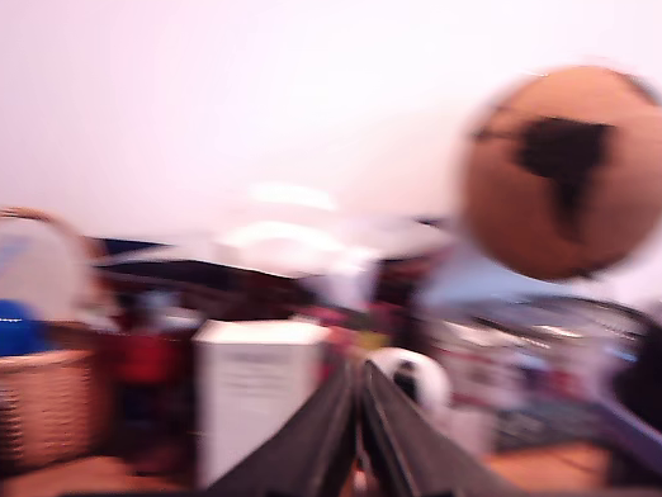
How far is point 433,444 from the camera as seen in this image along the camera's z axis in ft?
0.30

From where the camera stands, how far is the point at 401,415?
0.10m

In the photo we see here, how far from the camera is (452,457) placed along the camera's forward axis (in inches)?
3.45

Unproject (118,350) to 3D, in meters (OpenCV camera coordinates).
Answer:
(-0.178, 0.086, 0.484)

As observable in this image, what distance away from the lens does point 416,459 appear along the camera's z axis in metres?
0.09

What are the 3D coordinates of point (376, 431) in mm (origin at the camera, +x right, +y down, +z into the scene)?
(8, 32, 101)

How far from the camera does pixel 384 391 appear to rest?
113mm

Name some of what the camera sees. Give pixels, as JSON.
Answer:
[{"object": "white box", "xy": [255, 394]}, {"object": "brown globe", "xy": [570, 170]}, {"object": "basket", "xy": [32, 405]}]

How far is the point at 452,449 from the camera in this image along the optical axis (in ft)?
0.30

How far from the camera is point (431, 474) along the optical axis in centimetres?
8.2

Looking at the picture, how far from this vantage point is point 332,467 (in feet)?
0.31
